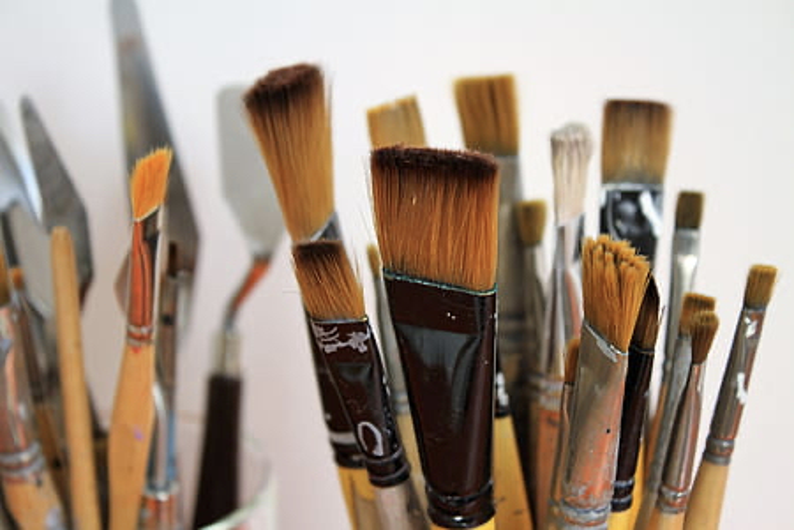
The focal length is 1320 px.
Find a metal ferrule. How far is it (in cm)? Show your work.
Position in the image: (734, 387)
Opposite edges: (717, 463), (754, 310)
Apparent size = √((754 − 717)² + (463 − 310)²) = 157 px
Physical size ≈ 3.4 cm
Distance from the camera = focal length × physical size ÷ apparent size = 1320 × 3.4 ÷ 157 = 28.6 cm
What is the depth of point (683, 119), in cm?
38.0
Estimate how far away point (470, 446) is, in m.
0.271
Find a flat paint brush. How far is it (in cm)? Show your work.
Position in the image: (634, 170)
Opposite edges: (636, 101), (637, 251)
Apparent size = √((637 − 636)² + (251 − 101)²) = 150 px
Physical size ≈ 3.5 cm
Distance from the camera = focal length × physical size ÷ apparent size = 1320 × 3.5 ÷ 150 = 30.8 cm
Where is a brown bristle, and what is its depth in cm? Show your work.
Position in the image: (295, 143)
Opposite edges: (283, 69), (311, 235)
Apparent size = √((311 − 283)² + (235 − 69)²) = 168 px
Physical size ≈ 3.7 cm
Distance from the camera = focal length × physical size ÷ apparent size = 1320 × 3.7 ÷ 168 = 29.1 cm
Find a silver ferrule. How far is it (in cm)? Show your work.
Position in the image: (593, 431)
Opposite edges: (584, 525), (602, 338)
Apparent size = √((602 − 584)² + (525 − 338)²) = 188 px
Physical size ≈ 3.8 cm
Distance from the camera = focal length × physical size ÷ apparent size = 1320 × 3.8 ÷ 188 = 26.7 cm
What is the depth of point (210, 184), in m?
0.405
